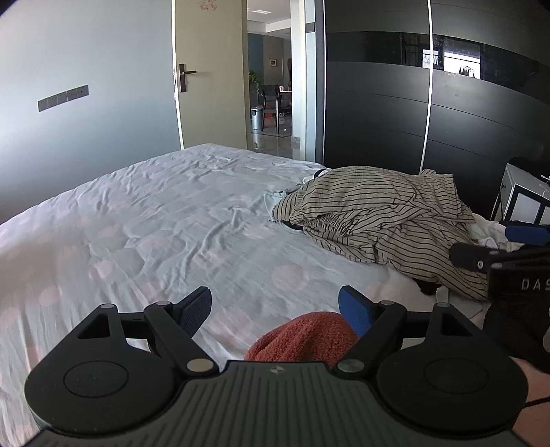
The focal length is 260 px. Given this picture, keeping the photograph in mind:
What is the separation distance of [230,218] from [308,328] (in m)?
0.508

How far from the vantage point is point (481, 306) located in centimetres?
35.7

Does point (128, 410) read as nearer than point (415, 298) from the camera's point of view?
Yes

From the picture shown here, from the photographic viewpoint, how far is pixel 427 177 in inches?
21.15

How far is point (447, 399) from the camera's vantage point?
40mm

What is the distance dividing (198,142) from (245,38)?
1.177 metres

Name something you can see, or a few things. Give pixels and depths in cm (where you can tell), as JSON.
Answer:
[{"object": "dark sliding wardrobe", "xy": [430, 113], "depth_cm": 129.4}, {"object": "white box-like stand", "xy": [523, 199]}, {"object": "rust-red towel-like cloth", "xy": [306, 339], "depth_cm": 18.0}, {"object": "bed", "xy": [155, 220], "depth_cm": 66.6}, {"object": "open door", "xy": [210, 76], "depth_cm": 190.4}]

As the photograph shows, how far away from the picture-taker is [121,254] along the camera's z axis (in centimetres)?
53.3

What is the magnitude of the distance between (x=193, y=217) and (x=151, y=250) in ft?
0.533

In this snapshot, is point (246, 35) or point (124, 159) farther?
point (246, 35)

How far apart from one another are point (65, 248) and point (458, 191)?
1992 mm

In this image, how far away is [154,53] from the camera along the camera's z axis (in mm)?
1521

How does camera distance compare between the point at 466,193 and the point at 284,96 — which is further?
the point at 284,96

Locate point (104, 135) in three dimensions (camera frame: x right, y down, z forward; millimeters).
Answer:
(-1333, -728, 1552)

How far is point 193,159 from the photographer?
1.181m

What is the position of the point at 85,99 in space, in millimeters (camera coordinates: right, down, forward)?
(-1439, -973, 1329)

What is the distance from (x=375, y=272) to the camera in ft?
1.569

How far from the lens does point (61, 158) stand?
4.437 ft
